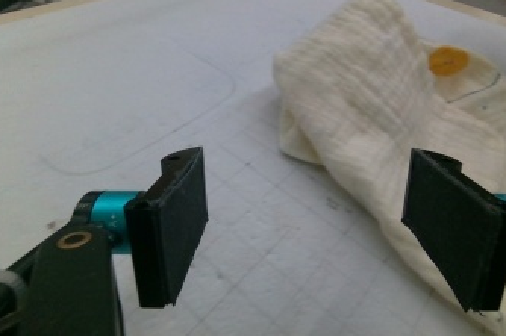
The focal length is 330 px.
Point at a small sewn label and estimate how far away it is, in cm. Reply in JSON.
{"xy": [449, 59], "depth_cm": 24.7}
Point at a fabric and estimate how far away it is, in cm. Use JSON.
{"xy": [371, 106], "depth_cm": 19.9}
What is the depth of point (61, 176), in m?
0.19
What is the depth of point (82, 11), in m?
0.34
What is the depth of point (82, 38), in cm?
29.9
